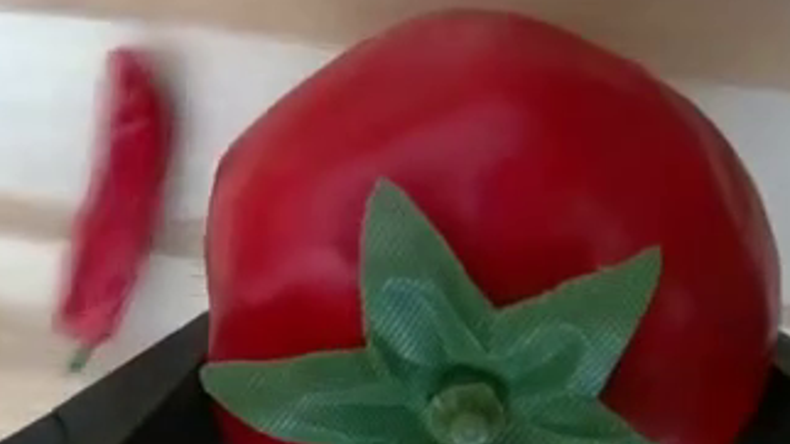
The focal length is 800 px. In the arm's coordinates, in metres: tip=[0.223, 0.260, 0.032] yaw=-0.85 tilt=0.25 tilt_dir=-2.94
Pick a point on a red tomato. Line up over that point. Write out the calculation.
Red tomato: at (489, 266)
Going straight down, the gripper lands at: (474, 347)
Offset right in the image ≈ 0.001 m
Offset up in the image ≈ 0.031 m
Image right, in the arm's axes = (cos(yaw), sin(yaw)) = (cos(-0.85), sin(-0.85)) = (0.660, -0.751)
Image up, in the arm's axes = (-sin(yaw), cos(yaw)) = (0.751, 0.660)
Move = offset right * image right + offset up * image up = 0.001 * (0.660, -0.751) + 0.031 * (0.751, 0.660) = (0.024, 0.020) m
Goal = tip + move = (0.223, 0.260) + (0.024, 0.020) = (0.247, 0.280) m
Length of the move = sqrt(0.024^2 + 0.020^2) = 0.031 m
Lined up to begin with (within 0.02 m)? 0.031 >= 0.02, so no
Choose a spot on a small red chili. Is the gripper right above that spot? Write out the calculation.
Small red chili: at (111, 199)
Going straight down, the gripper lands at: (474, 347)
Offset right in the image ≈ -0.063 m
Offset up in the image ≈ 0.003 m
Image right, in the arm's axes = (cos(yaw), sin(yaw)) = (cos(-0.85), sin(-0.85)) = (0.660, -0.751)
Image up, in the arm's axes = (-sin(yaw), cos(yaw)) = (0.751, 0.660)
Move = offset right * image right + offset up * image up = -0.063 * (0.660, -0.751) + 0.003 * (0.751, 0.660) = (-0.039, 0.049) m
Goal = tip + move = (0.223, 0.260) + (-0.039, 0.049) = (0.184, 0.309) m
Length of the move = sqrt((-0.039)^2 + 0.049^2) = 0.063 m
Lined up (within 0.02 m)? 0.063 >= 0.02, so no
